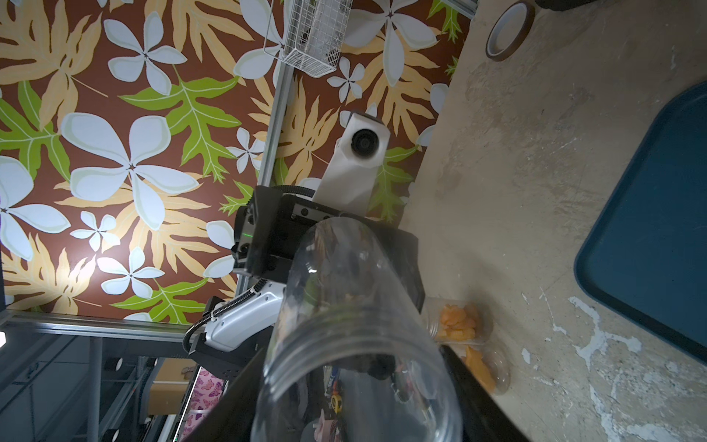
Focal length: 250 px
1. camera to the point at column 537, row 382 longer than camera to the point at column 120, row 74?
no
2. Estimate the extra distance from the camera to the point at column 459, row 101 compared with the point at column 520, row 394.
251 millimeters
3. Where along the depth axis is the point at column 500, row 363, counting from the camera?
375 millimeters
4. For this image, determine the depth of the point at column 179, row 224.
646 millimeters
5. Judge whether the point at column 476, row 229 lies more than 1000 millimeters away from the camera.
no
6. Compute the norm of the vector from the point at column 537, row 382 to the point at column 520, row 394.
32 millimeters
